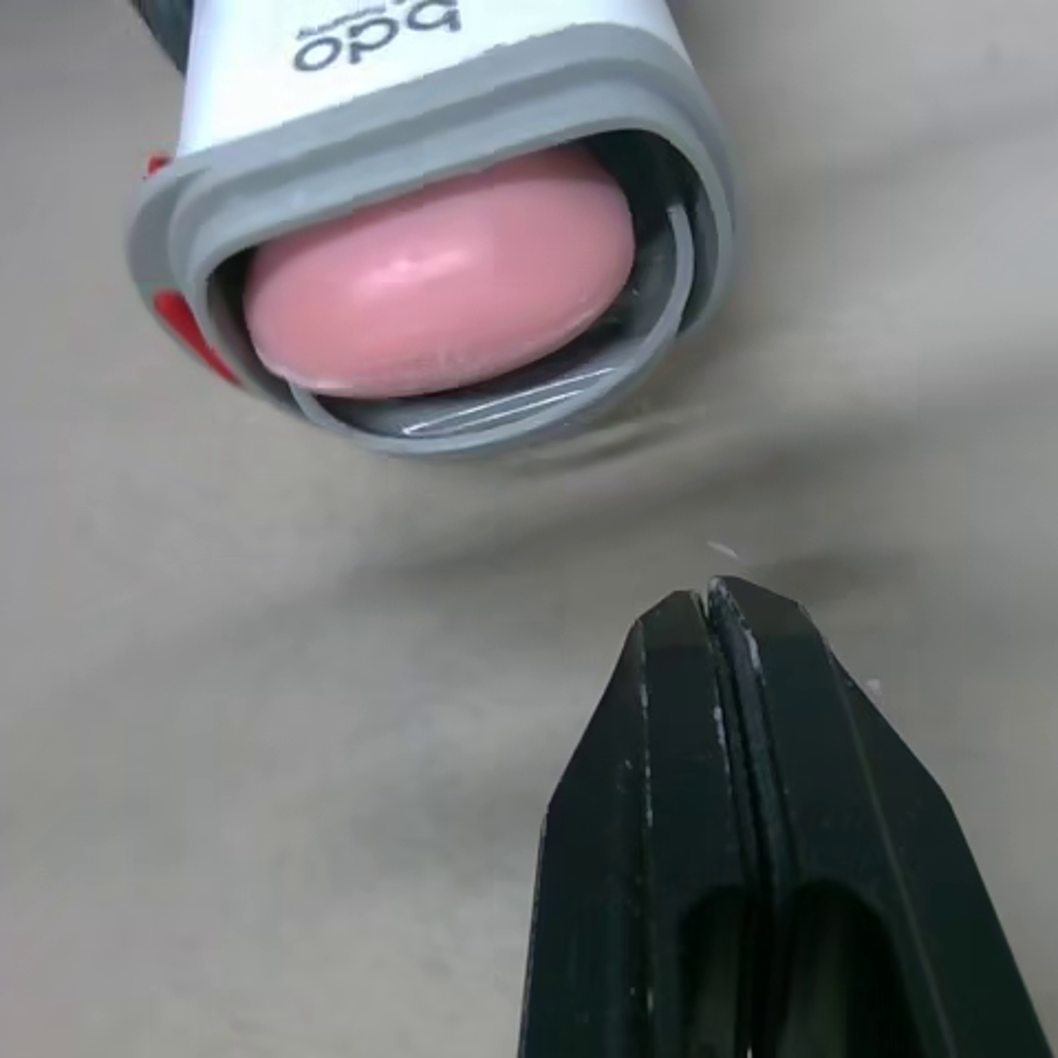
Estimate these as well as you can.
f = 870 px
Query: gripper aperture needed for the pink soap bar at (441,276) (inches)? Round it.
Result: 1 inch
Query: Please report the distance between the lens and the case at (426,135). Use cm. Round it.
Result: 10 centimetres
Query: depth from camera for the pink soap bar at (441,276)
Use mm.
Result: 98 millimetres
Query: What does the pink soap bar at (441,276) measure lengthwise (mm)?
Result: 48 millimetres
